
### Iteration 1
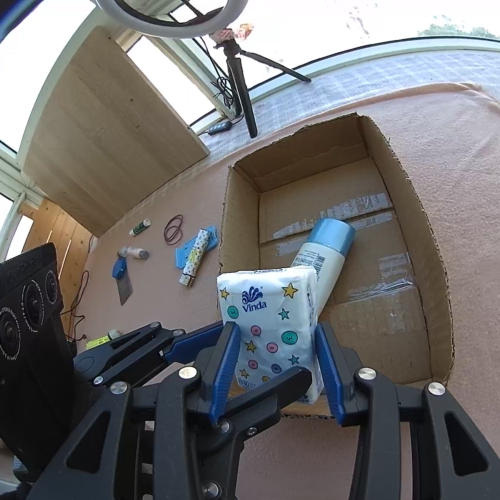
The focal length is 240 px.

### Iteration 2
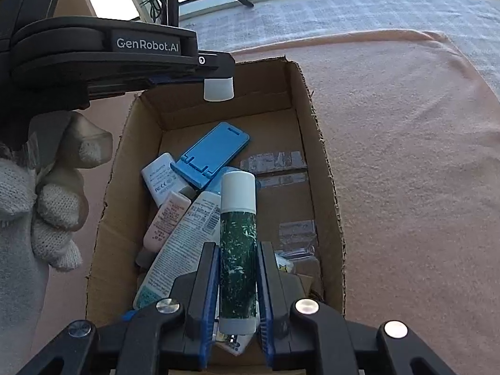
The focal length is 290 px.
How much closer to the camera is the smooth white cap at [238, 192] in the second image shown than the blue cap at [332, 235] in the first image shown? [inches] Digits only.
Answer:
3.0
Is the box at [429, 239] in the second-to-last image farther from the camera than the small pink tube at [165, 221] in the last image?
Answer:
No.
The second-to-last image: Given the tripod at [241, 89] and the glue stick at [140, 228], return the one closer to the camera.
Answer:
tripod
